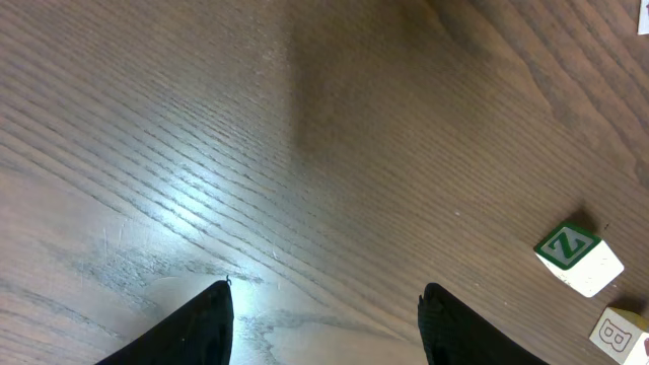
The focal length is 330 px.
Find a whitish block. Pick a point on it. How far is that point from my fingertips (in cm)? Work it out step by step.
Where the fingertips would meet: pixel (323, 299), depth ≈ 9.5 cm
Whitish block: pixel (578, 257), depth ≈ 20.3 cm
Ahead = object depth - fingertip depth = 20.3 - 9.5 = 10.8 cm
Right of the fingertips ≈ 15.8 cm
Down from the fingertips ≈ 1.2 cm
Straight-line distance = sqrt(ahead^2 + right^2 + down^2) = sqrt(10.8^2 + 15.8^2 + 1.2^2) = 19.2 cm
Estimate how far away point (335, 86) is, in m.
0.182
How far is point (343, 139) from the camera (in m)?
0.190
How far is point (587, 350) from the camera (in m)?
0.262
